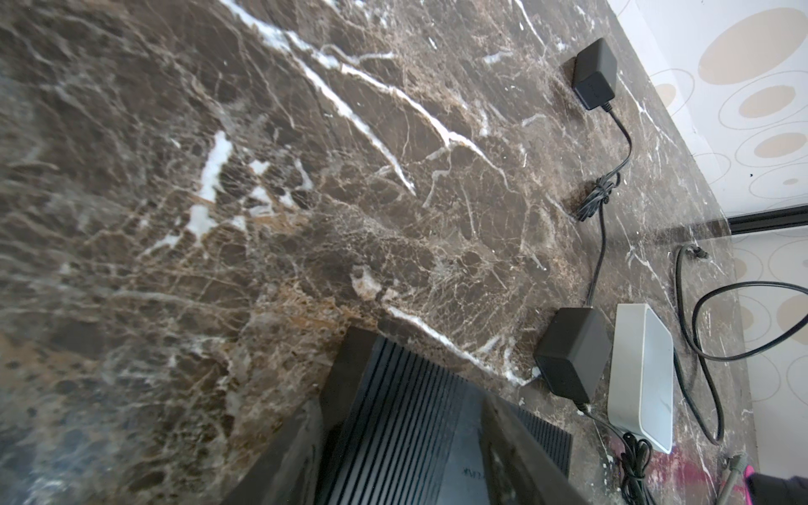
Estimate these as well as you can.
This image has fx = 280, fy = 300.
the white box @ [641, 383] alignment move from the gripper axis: right 7.8 in, down 4.1 in
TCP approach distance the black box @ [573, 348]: 2.8 in
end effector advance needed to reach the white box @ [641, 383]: 3.8 in
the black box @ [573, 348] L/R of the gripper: right
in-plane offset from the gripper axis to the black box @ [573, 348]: right 4.4 in, down 1.7 in
